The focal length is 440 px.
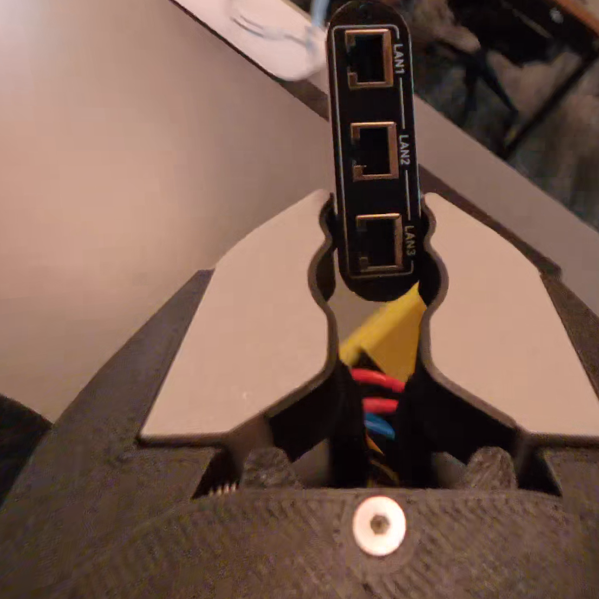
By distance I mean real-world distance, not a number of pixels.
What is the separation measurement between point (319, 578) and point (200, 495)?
0.79 inches

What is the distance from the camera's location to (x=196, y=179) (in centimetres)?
43.0

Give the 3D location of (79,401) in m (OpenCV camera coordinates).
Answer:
(-0.032, 0.014, 0.078)

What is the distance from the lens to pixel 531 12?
1281 mm

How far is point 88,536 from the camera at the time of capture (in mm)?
64

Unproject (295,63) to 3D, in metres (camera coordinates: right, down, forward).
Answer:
(-0.003, -0.328, 0.561)

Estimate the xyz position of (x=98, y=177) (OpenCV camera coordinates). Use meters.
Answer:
(-0.167, -0.111, 0.401)

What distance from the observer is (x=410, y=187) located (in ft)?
0.347

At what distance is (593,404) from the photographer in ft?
0.210

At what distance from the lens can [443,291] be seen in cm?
8.7

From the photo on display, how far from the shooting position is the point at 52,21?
1.538ft

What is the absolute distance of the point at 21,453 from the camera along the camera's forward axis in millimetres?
291

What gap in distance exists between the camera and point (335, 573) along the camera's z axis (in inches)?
2.04
